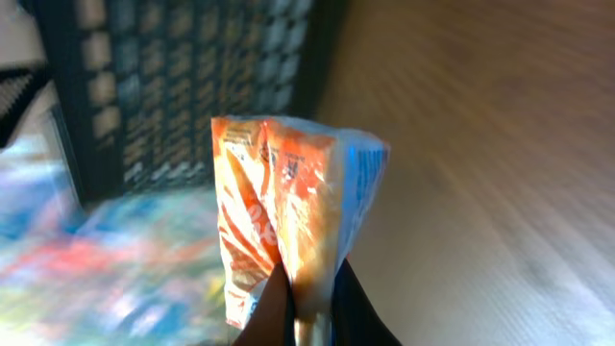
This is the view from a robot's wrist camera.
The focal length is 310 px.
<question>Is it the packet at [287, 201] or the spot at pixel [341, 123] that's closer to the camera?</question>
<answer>The packet at [287, 201].</answer>
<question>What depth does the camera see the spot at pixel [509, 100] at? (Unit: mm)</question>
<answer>166 mm.</answer>
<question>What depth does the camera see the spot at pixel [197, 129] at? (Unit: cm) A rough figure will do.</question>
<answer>35 cm.</answer>
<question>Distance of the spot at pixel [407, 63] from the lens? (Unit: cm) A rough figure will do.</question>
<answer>24 cm.</answer>
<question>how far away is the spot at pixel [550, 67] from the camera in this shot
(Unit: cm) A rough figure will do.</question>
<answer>15 cm.</answer>
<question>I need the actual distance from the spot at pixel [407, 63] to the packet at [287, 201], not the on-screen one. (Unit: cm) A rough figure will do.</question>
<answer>20 cm.</answer>
